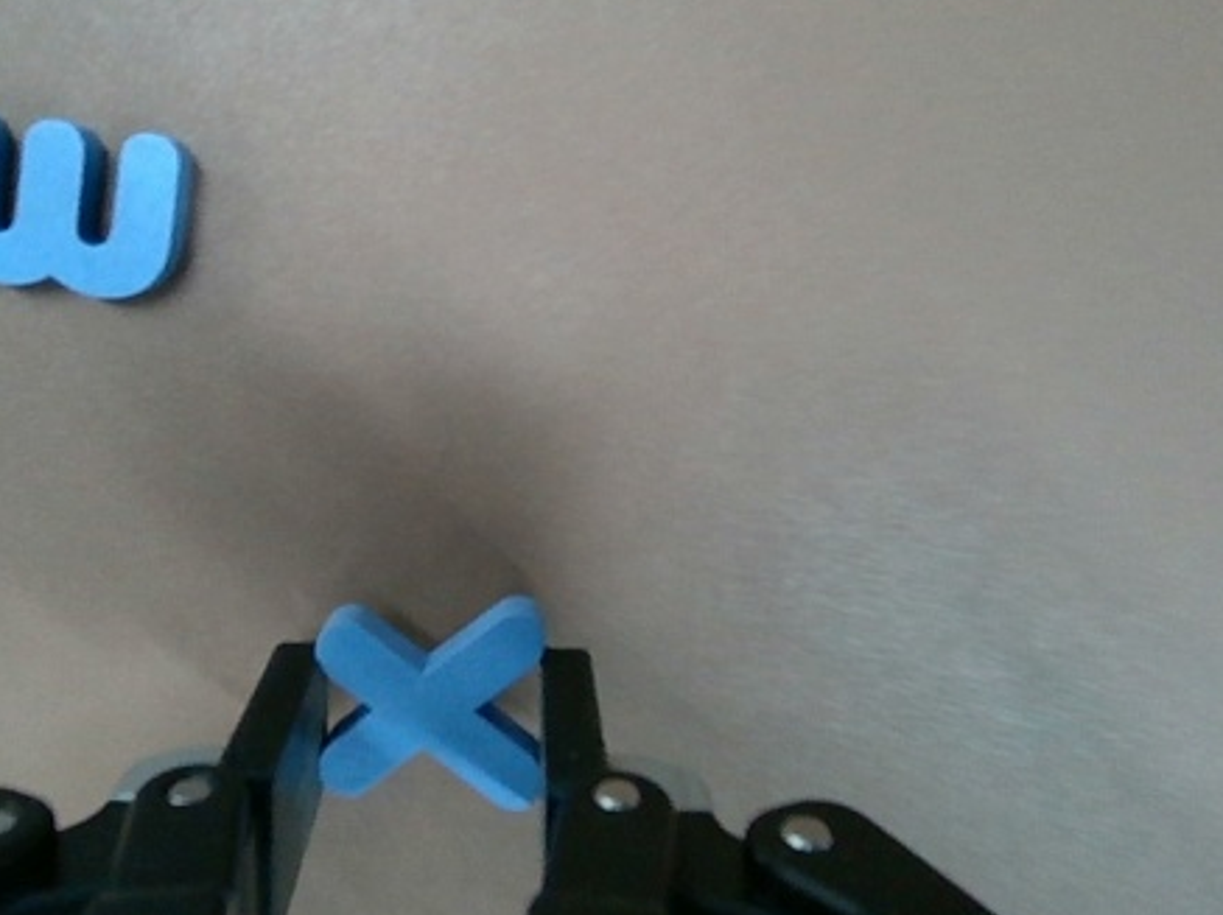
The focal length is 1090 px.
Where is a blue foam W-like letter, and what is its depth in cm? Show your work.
Position in the image: (26, 242)
Endpoints: (42, 282), (64, 121)
Apparent size = √((64 - 42)² + (282 - 121)²) = 162 px
Real size ≈ 2.3 cm
Distance from the camera = focal length · real size / apparent size = 1090 · 2.3 / 162 = 15.5 cm
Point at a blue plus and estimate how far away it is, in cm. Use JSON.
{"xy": [423, 698], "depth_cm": 15.7}
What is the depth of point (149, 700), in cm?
16.8
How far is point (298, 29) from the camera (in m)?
0.158
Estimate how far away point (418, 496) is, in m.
0.165
